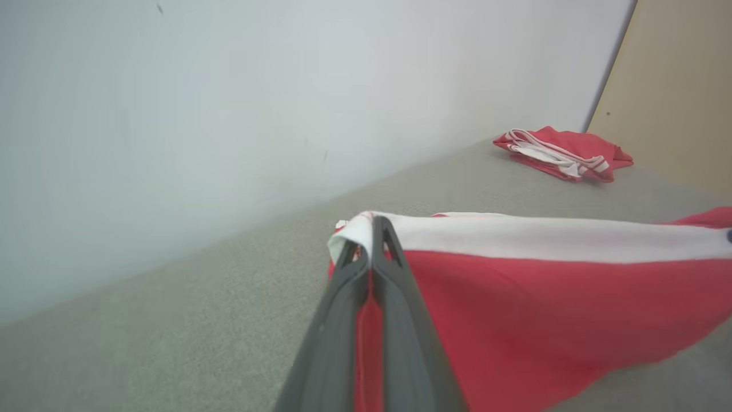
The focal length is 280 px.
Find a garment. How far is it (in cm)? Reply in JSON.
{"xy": [573, 155], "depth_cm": 42.9}
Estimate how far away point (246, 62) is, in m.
0.404
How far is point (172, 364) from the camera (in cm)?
21.0
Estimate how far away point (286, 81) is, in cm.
44.9
